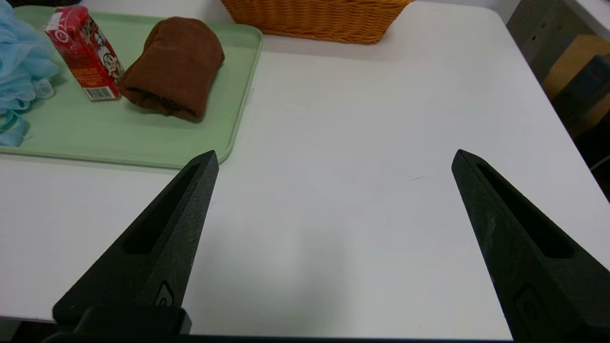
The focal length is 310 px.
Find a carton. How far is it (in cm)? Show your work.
Pixel: (85, 53)
Edges: (68, 66), (108, 40)
Size in pixels = √((108 − 68)² + (66 − 40)²) = 48 px
Actual size ≈ 5.2 cm
Distance = focal length × actual size ÷ size in pixels = 310 × 5.2 ÷ 48 = 33.6 cm
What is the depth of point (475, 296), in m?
0.255
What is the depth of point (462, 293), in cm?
25.6
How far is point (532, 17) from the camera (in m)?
0.873
